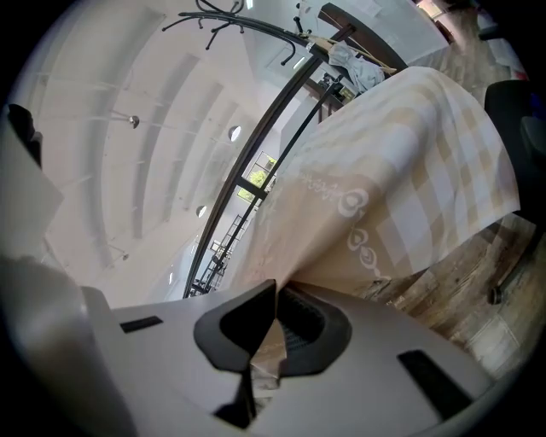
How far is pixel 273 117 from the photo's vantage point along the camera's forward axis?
0.549m

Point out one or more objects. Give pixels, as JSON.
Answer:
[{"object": "tablecloth", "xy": [402, 171]}]

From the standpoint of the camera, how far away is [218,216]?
0.794 meters
